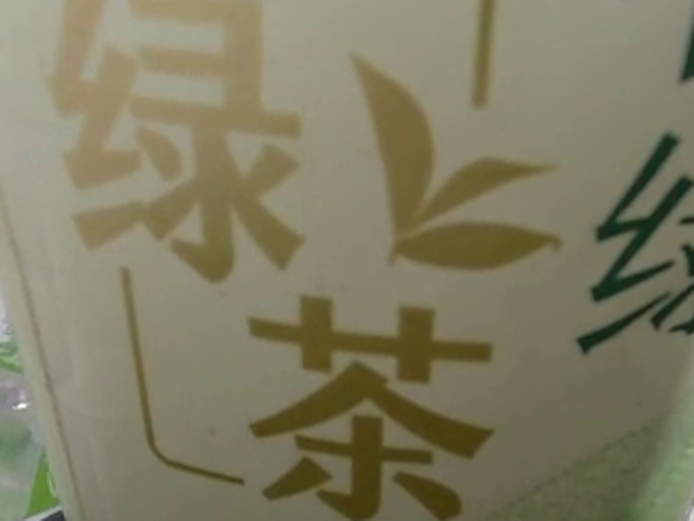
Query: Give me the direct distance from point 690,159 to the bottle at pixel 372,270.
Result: ~2.0 centimeters
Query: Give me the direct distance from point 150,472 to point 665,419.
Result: ~3.8 centimeters
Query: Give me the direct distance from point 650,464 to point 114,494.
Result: ~4.1 centimeters
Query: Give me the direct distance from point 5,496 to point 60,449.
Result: ~22.7 centimeters
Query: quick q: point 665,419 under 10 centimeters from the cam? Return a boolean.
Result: True
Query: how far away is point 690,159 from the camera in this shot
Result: Looks like 5.0 centimeters.
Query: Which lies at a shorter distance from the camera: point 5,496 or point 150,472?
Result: Looks like point 150,472.
